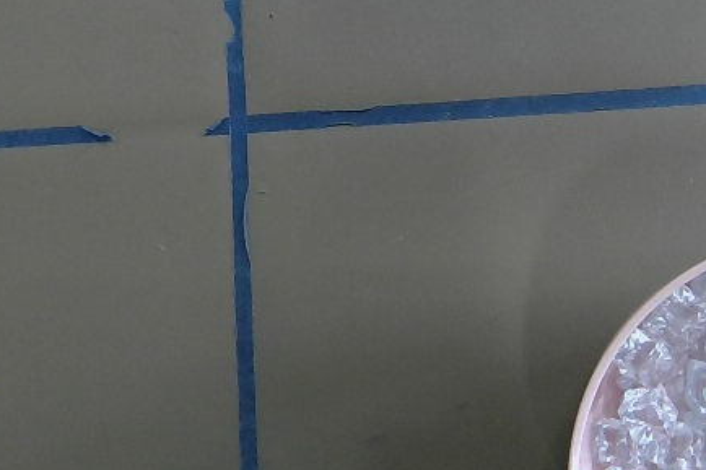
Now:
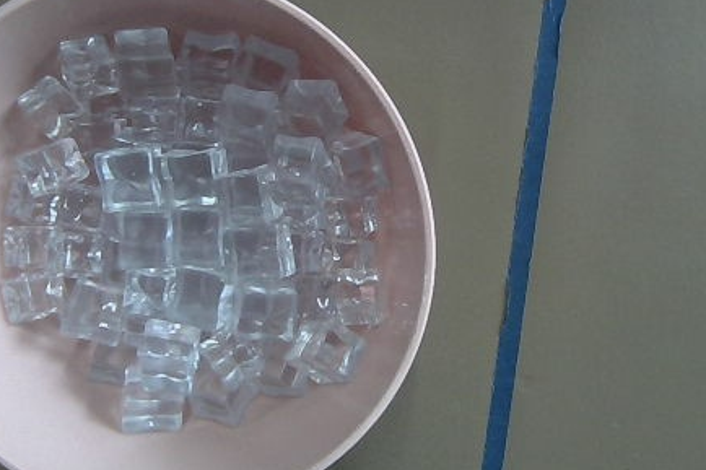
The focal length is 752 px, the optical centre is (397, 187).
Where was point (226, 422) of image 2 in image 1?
out of view
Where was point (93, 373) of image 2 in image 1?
out of view
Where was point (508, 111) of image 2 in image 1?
out of view
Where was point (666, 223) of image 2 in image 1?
out of view
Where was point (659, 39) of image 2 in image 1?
out of view
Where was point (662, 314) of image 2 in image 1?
out of view
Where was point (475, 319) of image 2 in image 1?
out of view
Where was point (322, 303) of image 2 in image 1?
out of view
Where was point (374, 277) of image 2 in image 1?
out of view
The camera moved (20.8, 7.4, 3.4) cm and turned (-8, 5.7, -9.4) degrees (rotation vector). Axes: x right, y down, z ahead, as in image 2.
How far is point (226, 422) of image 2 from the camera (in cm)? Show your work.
Same point in image 1: out of view, so can't triangulate
Estimated depth ≈ 32.5 cm
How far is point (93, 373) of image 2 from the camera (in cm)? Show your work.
Same point in image 1: out of view, so can't triangulate
Estimated depth ≈ 32.7 cm
